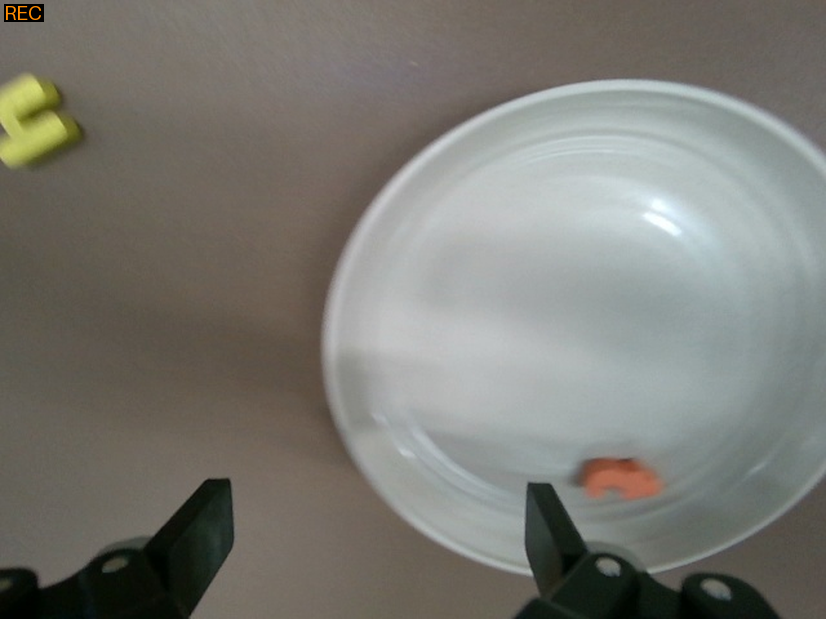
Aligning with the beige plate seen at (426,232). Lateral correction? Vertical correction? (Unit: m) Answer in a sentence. Before approaching the beige plate seen at (426,232), the arm must first move 0.015 metres right and 0.086 metres up.
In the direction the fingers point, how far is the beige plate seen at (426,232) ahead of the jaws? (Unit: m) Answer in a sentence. The beige plate seen at (426,232) lies ahead of the gripper tips, along the gripper axis, by 0.035 metres.
